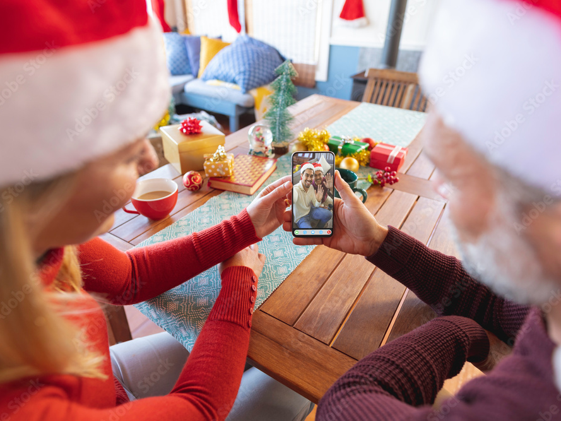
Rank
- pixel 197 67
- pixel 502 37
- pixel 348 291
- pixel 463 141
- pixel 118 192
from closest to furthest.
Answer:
pixel 502 37 < pixel 463 141 < pixel 118 192 < pixel 348 291 < pixel 197 67

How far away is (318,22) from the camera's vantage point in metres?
3.43

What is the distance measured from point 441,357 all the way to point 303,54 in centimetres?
371

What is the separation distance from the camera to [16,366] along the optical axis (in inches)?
15.3

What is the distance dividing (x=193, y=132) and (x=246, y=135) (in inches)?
14.3

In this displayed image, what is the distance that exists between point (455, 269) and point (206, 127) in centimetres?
92

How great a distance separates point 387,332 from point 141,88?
56 cm

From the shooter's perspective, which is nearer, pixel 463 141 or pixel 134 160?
pixel 463 141

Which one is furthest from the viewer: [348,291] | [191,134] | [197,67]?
[197,67]

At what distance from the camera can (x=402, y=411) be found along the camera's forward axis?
419 millimetres

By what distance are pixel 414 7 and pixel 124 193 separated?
331cm

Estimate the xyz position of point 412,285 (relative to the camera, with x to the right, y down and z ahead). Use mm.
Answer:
(263, 150, 668)

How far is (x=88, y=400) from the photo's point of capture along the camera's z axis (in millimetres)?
452

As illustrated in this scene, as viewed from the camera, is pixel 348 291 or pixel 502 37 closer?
pixel 502 37

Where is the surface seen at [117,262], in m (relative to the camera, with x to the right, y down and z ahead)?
(-0.34, 0.11, 0.68)

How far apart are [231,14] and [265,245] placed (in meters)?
3.75

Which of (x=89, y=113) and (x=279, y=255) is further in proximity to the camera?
(x=279, y=255)

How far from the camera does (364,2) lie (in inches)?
122

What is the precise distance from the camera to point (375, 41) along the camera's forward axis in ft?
10.4

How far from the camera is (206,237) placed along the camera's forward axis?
75 centimetres

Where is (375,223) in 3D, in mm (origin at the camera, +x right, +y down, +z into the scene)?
(209, 28, 732)

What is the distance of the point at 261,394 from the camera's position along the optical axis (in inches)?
28.0

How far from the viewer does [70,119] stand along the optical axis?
300 millimetres
